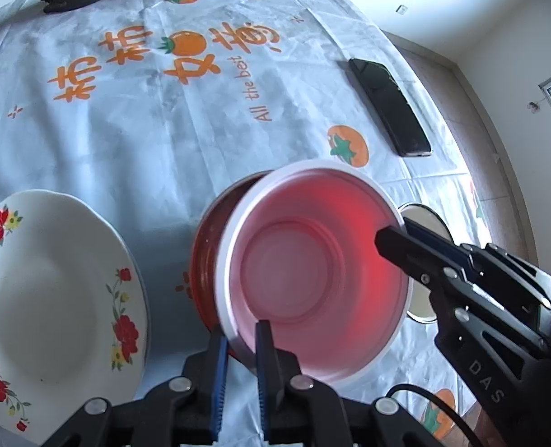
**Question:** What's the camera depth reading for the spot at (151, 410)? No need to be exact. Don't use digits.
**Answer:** Six centimetres

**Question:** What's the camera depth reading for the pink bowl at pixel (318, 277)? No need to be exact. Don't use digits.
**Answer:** Seventeen centimetres

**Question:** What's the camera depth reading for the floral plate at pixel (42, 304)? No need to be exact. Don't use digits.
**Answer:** Fourteen centimetres

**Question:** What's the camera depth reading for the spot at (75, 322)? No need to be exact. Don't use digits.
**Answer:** Fourteen centimetres

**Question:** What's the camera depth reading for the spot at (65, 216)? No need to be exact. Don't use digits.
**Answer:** Fourteen centimetres

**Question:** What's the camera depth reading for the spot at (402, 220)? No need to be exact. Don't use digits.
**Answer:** Fifteen centimetres

